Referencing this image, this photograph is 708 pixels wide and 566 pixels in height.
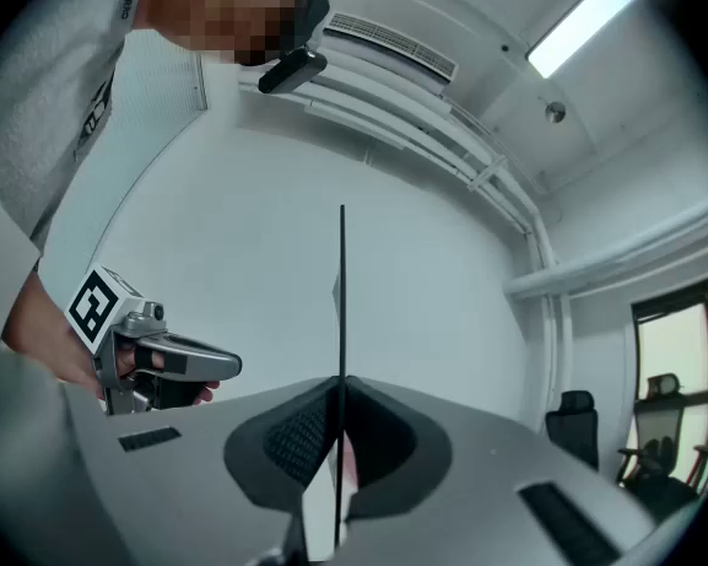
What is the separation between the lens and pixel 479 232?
149.2cm

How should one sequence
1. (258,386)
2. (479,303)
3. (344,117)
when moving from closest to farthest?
(258,386) → (344,117) → (479,303)

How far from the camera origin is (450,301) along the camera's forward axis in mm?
1181

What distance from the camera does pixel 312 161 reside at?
1.074m

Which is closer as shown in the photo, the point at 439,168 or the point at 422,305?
the point at 422,305

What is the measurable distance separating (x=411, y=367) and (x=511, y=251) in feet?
5.612

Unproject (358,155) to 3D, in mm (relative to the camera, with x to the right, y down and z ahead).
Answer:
(46, -943, 1223)

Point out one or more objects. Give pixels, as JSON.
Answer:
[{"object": "notebook", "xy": [342, 298]}]

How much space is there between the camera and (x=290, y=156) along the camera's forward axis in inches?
40.53

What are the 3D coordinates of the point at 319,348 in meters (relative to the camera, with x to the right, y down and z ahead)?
(-0.159, 0.306, 0.830)

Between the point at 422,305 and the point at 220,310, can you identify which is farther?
the point at 422,305

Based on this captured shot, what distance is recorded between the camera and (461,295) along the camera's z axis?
1233 mm

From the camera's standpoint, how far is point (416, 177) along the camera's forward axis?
137.3 cm

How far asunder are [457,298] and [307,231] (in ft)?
3.503

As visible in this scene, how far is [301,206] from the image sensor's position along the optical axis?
0.971m

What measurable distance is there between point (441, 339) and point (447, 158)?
125.3cm

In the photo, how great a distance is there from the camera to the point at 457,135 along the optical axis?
971 mm

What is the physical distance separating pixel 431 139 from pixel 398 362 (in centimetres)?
143.6
